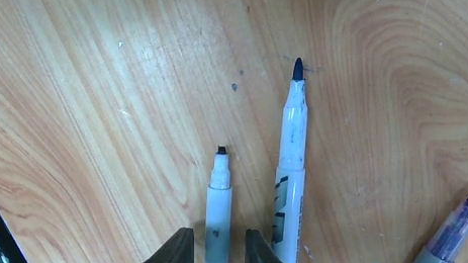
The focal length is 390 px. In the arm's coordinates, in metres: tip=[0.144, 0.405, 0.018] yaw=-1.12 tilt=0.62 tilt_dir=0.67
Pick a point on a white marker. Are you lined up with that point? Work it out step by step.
White marker: pixel (219, 191)
Going straight down, the gripper lands at: (218, 240)
Error right in the picture ~ 0.000 m
Error up in the picture ~ 0.019 m
Picture right, in the arm's axes = (cos(yaw), sin(yaw)) = (cos(-1.12), sin(-1.12)) = (0.436, -0.900)
Picture up, in the arm's axes = (-sin(yaw), cos(yaw)) = (0.900, 0.436)
Move = error right * picture right + error up * picture up = 0.000 * (0.436, -0.900) + 0.019 * (0.900, 0.436) = (0.017, 0.008) m
Target = tip + move = (0.144, 0.405) + (0.017, 0.008) = (0.161, 0.413) m
Distance to move = sqrt(0.017**2 + 0.008**2) = 0.019 m
Lined up (within 0.02 m)? 0.019 < 0.02, so yes
